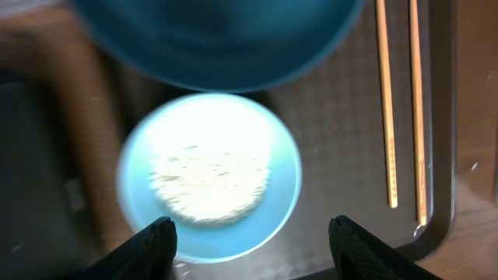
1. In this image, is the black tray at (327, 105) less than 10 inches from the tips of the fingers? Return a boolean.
true
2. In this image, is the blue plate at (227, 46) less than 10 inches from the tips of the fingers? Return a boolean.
true
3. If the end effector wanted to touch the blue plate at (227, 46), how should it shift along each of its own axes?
0.7 inches left, 2.0 inches up, 5.5 inches forward
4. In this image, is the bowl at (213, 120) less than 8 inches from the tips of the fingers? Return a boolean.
true
